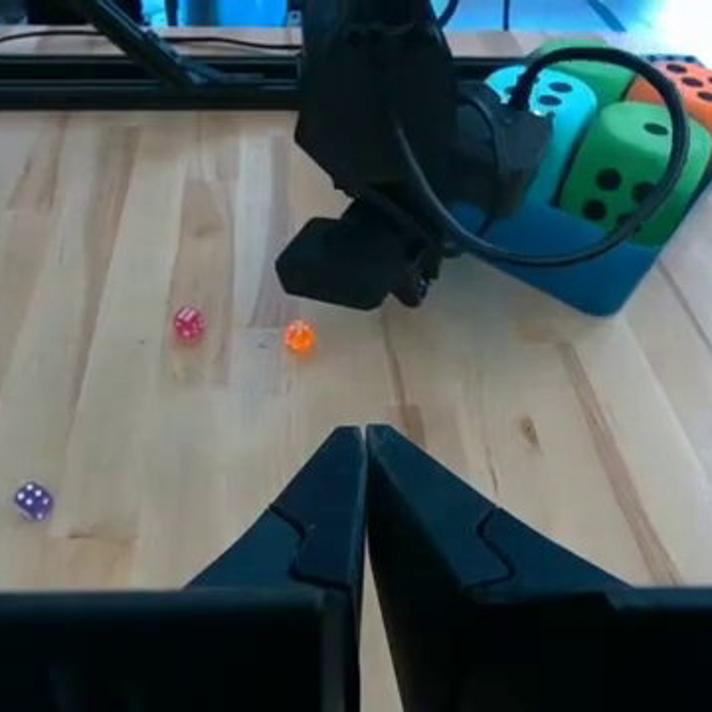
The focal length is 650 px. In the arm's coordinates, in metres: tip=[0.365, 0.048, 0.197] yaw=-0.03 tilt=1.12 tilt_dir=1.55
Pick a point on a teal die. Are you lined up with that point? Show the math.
Teal die: at (562, 99)
Spot straight below the gripper: below the image
Error right in the image ≈ 0.161 m
Error up in the image ≈ 0.385 m
Image right, in the arm's axes = (cos(yaw), sin(yaw)) = (cos(-0.03), sin(-0.03)) = (1.000, -0.030)
Image up, in the arm's axes = (-sin(yaw), cos(yaw)) = (0.030, 1.000)
Move = error right × image right + error up × image up = 0.161 × (1.000, -0.030) + 0.385 × (0.030, 1.000) = (0.173, 0.380) m
New position = tip + move = (0.365, 0.048) + (0.173, 0.380) = (0.538, 0.428) m
Length of the move = √(0.173² + 0.380²) = 0.418 m
Lined up (within 0.02 m)? 0.418 ≥ 0.02, so no
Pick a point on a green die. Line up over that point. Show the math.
Green die: at (623, 149)
Spot straight below the gripper: below the image
Error right in the image ≈ 0.190 m
Error up in the image ≈ 0.332 m
Image right, in the arm's axes = (cos(yaw), sin(yaw)) = (cos(-0.03), sin(-0.03)) = (1.000, -0.030)
Image up, in the arm's axes = (-sin(yaw), cos(yaw)) = (0.030, 1.000)
Move = error right × image right + error up × image up = 0.190 × (1.000, -0.030) + 0.332 × (0.030, 1.000) = (0.200, 0.326) m
New position = tip + move = (0.365, 0.048) + (0.200, 0.326) = (0.565, 0.374) m
Length of the move = √(0.200² + 0.326²) = 0.382 m
Lined up to begin with (within 0.02 m)? 0.382 ≥ 0.02, so no
